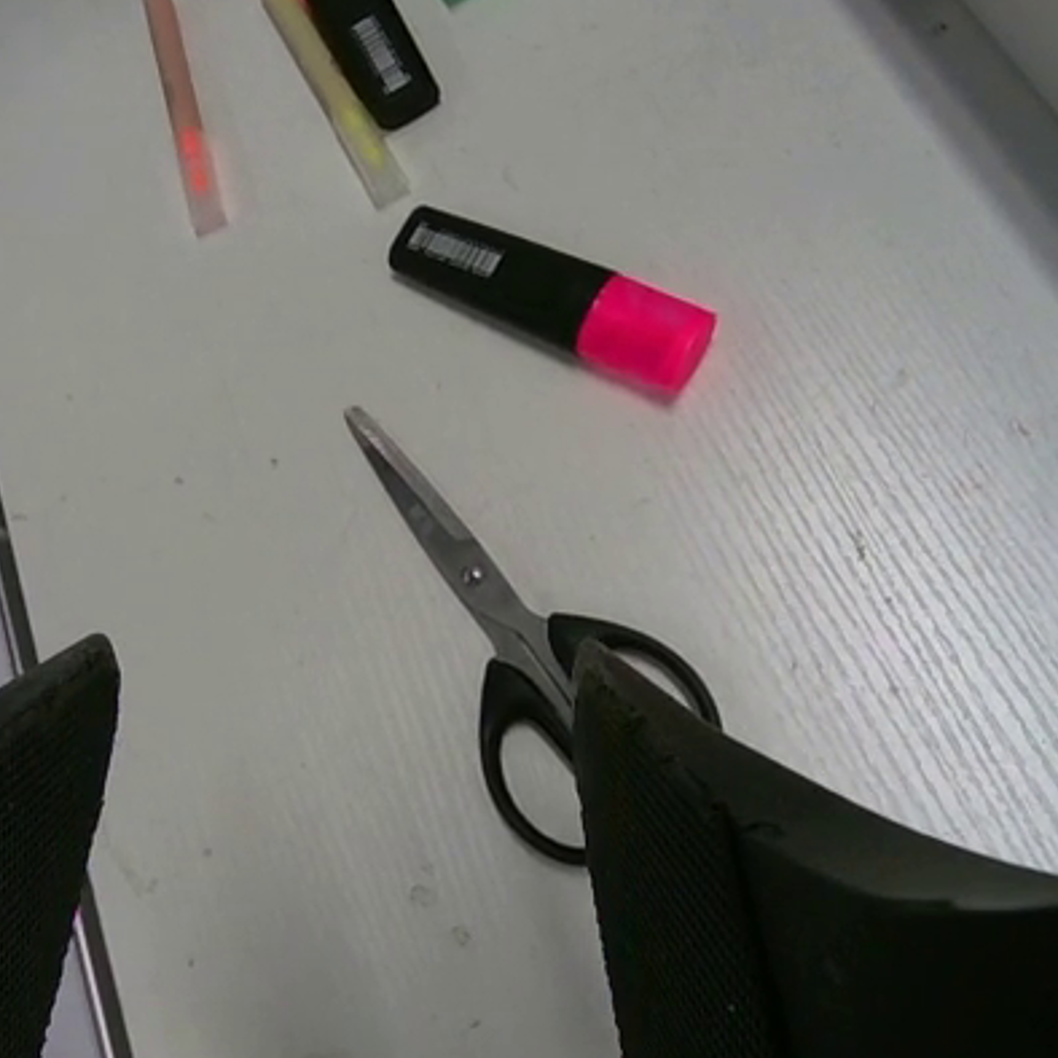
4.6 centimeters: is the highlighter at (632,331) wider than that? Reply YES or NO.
NO
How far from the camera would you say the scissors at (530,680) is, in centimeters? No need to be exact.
about 29 centimeters
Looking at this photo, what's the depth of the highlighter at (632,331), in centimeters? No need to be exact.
about 30 centimeters
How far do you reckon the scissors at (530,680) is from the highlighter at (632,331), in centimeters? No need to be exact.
about 10 centimeters
